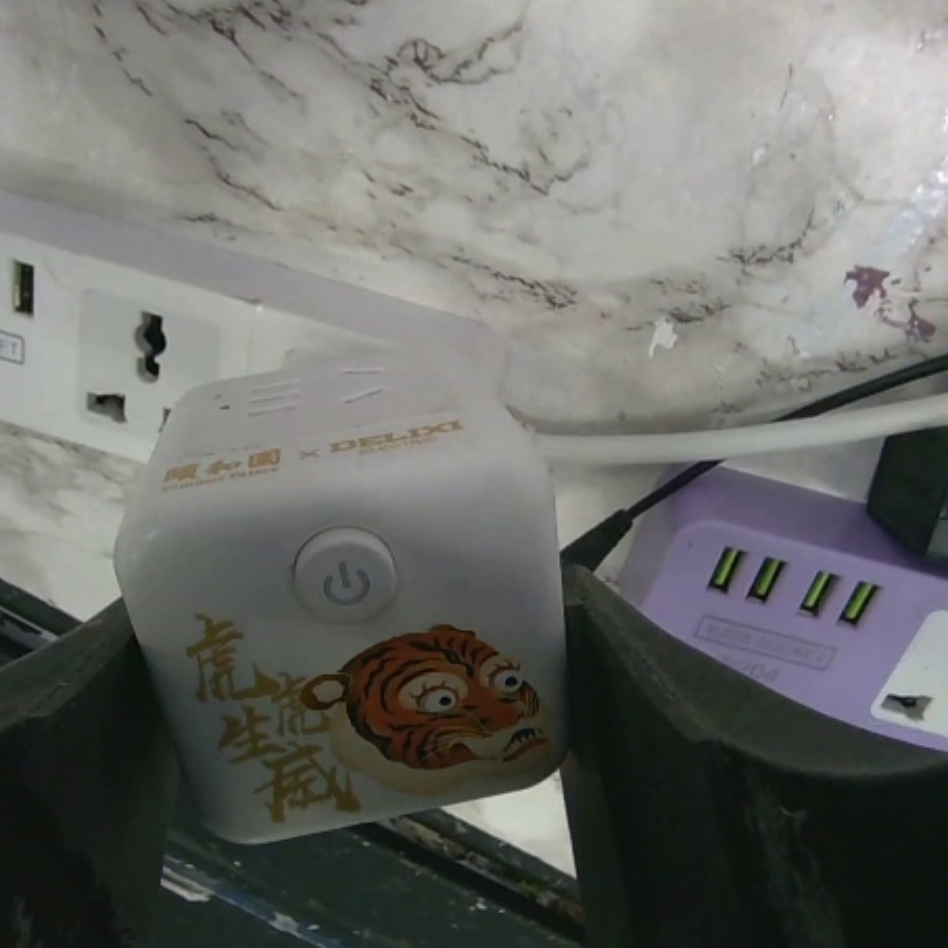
Would you say the marble is farther from the viewer than the white charger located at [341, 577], or closer to the viewer?
a) closer b) farther
b) farther

Toward which side of the frame must the white charger be moved to get to the marble? Pick left or right.
a) right b) left
a) right

To reach the white charger, which vertical direction in the picture must the marble travel?
a) down b) up
a) down

Would the white charger be too wide to fit between fingers spread 4 cm apart?
a) No b) Yes
b) Yes

